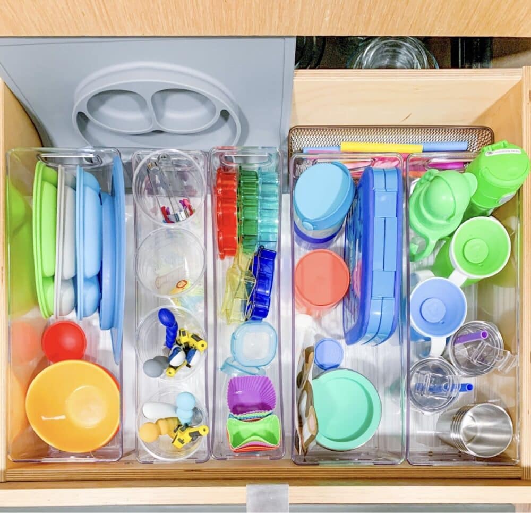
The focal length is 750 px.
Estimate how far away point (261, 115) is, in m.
0.918
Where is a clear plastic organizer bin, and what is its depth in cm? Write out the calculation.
Pixel: (170, 307)
Edges: (170, 149), (172, 460)
Size in the image = sqrt((172 - 170)**2 + (460 - 149)**2) = 311 px
Actual size ~ 40.0 cm
Depth = focal length * actual size / size in the image = 750 * 40.0 / 311 = 96.5 cm
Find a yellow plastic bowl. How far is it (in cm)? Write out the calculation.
Pixel: (74, 405)
Edges: (30, 385), (118, 427)
Size in the image = sqrt((118 - 30)**2 + (427 - 385)**2) = 98 px
Actual size ~ 12.3 cm
Depth = focal length * actual size / size in the image = 750 * 12.3 / 98 = 94.1 cm
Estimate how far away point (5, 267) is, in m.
0.893
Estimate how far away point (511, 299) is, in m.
0.930
